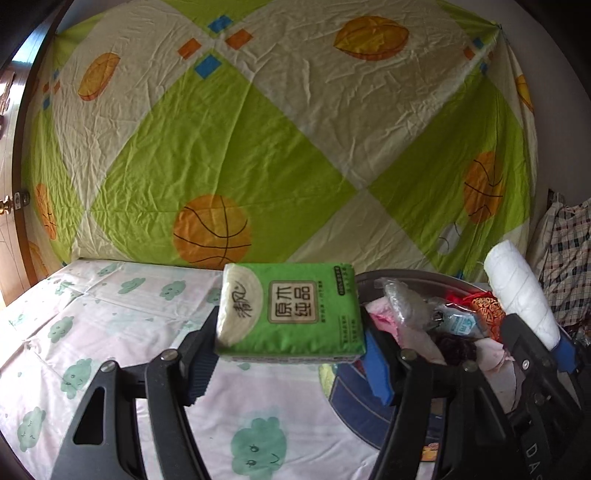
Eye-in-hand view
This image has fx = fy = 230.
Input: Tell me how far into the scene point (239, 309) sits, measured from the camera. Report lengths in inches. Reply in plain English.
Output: Its depth is about 3.9 inches.
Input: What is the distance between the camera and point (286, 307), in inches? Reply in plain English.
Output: Somewhere near 4.0 inches.
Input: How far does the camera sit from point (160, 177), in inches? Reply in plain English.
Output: About 13.0 inches from the camera.
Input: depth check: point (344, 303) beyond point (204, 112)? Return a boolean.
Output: false
